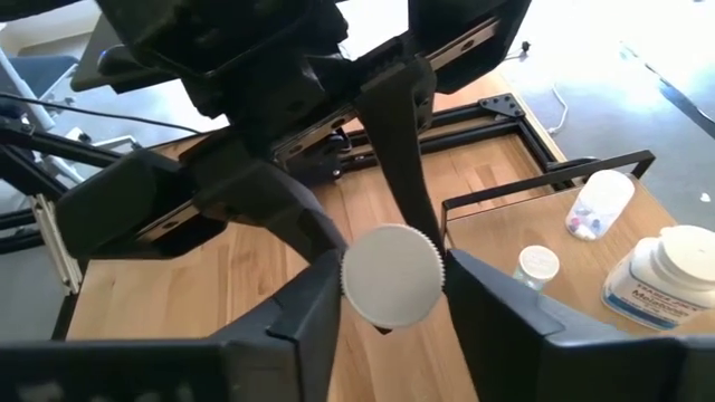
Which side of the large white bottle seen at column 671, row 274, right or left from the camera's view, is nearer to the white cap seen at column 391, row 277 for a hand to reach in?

left

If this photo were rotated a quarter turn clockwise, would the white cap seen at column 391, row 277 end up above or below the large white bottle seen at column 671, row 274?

above

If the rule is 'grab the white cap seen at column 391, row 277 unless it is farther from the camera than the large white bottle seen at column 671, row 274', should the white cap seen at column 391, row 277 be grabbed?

yes

